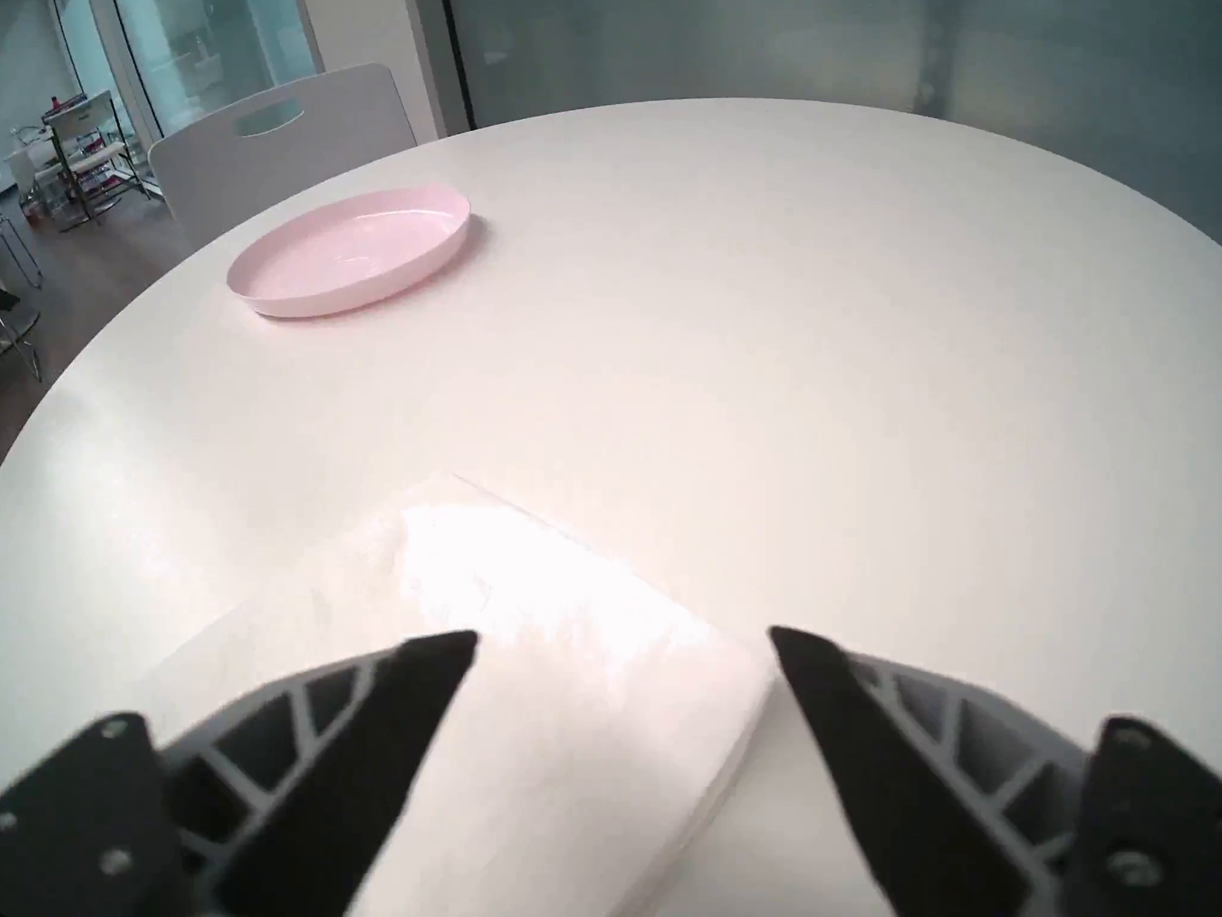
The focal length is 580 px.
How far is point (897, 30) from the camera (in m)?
0.629
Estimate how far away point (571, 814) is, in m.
0.154
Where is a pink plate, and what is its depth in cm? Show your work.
Pixel: (351, 253)
Endpoints: (234, 291), (470, 213)
Size in pixels = sqrt((470 - 234)**2 + (291 - 213)**2) = 249 px
Physical size ~ 18.4 cm
Depth = focal length * physical size / size in pixels = 580 * 18.4 / 249 = 42.9 cm
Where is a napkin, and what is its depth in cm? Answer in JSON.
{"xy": [590, 740], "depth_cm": 16.8}
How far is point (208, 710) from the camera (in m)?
0.177
